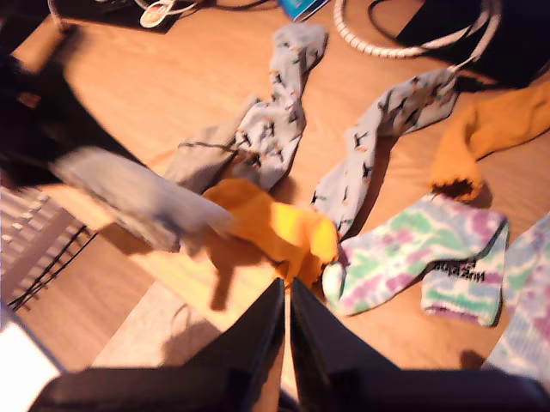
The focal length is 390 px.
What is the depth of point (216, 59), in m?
0.611
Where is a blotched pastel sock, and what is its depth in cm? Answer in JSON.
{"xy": [436, 229], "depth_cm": 40.9}
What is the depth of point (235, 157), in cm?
51.4
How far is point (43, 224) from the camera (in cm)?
129.7
